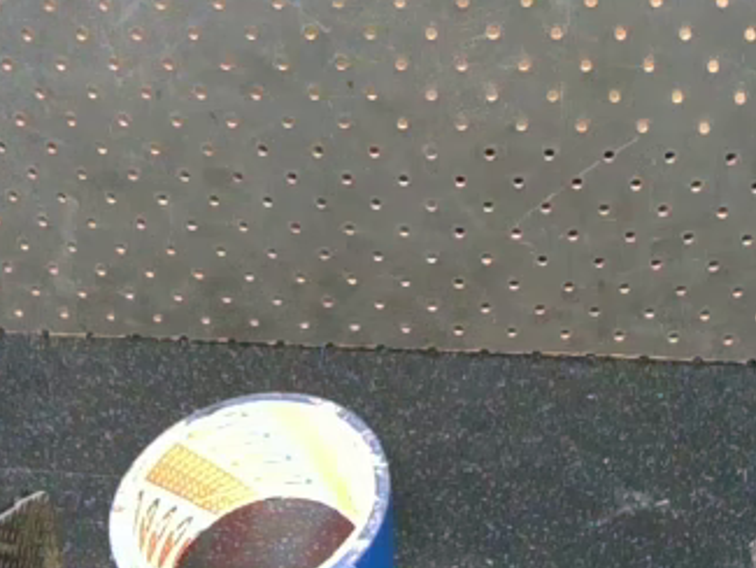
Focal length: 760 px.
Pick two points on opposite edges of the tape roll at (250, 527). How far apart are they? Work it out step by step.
True size ≈ 8.4 cm
Edge pixels: (110, 535), (391, 535)
Apparent size = 391 - 110 = 281 px
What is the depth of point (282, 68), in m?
0.33
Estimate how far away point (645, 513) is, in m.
0.29
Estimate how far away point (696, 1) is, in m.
0.30
